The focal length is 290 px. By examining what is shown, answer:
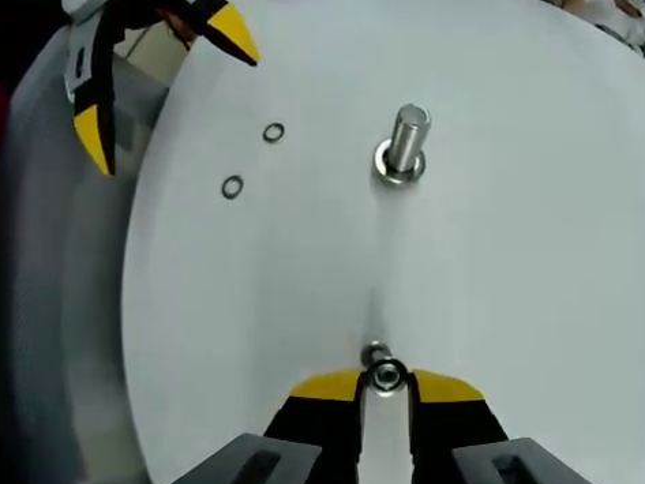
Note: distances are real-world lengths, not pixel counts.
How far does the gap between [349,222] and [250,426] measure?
16.5 cm

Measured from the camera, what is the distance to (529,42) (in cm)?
23.3

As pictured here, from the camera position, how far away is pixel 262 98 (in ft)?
0.765

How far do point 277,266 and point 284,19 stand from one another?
28.2cm

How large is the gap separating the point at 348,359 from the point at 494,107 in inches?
9.83

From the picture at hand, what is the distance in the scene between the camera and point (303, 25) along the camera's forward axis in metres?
0.257

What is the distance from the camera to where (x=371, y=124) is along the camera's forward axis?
0.216m

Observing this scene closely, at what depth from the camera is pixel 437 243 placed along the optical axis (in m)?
0.190

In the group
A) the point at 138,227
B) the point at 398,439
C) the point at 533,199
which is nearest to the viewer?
the point at 398,439

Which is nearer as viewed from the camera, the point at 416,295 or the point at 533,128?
the point at 416,295

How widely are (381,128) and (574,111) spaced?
0.237 metres

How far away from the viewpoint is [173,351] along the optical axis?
0.192 meters

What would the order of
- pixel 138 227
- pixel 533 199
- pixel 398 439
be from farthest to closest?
pixel 138 227 → pixel 533 199 → pixel 398 439

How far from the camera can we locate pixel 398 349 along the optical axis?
0.177 meters

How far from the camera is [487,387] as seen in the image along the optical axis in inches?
6.39

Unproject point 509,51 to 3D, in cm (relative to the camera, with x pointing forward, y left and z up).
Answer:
(23.0, -20.4, 22.9)

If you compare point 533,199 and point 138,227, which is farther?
point 138,227

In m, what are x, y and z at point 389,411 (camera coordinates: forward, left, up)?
(0.168, -0.041, -0.115)

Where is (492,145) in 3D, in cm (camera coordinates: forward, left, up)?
(20.3, -14.0, 8.4)

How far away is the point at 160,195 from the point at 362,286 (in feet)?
0.611

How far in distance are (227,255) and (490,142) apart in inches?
9.02

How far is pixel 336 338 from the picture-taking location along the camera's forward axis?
183 mm
